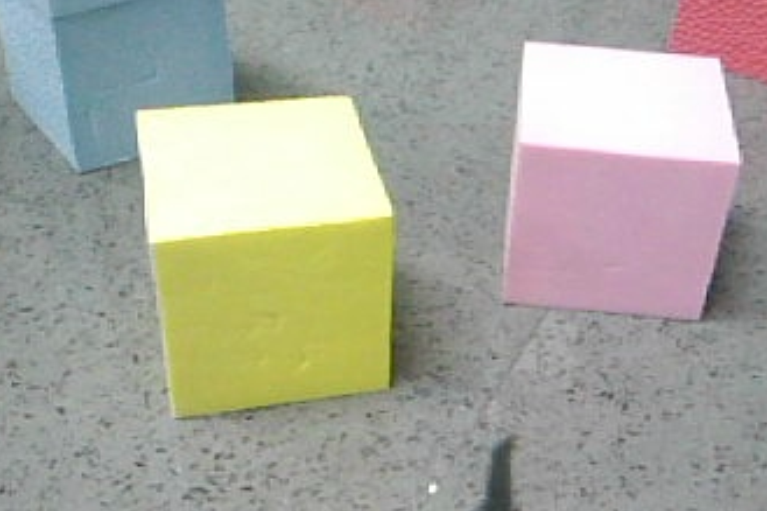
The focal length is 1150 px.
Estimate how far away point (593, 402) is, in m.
0.329
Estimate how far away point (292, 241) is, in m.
0.285
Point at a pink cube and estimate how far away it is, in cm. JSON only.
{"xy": [628, 152], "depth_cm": 32.1}
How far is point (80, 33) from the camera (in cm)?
36.7
